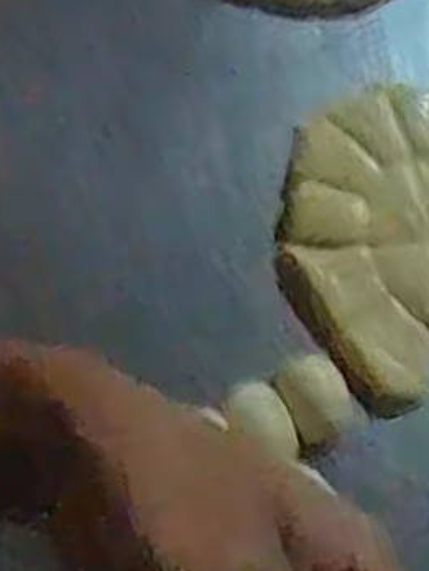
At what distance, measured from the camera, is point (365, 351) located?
0.565m

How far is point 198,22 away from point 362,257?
177 mm

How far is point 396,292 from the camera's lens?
56.2cm

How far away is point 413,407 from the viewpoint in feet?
1.841

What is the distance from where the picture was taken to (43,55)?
24.21 inches

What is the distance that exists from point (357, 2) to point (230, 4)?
0.258ft

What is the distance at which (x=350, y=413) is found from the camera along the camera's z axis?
552mm

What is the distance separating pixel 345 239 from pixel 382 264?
0.024 m

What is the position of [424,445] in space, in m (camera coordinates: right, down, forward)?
(0.111, 0.084, 0.559)

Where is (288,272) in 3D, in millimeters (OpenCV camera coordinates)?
(41, -8, 582)

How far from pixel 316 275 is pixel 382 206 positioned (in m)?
0.054

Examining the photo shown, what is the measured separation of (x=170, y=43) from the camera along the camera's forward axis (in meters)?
0.620

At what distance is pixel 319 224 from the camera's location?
57.6cm

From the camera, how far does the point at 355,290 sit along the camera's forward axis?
56.6 cm

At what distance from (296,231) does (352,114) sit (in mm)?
78

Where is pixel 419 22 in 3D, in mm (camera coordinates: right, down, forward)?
(125, -161, 635)

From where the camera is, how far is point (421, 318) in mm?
564
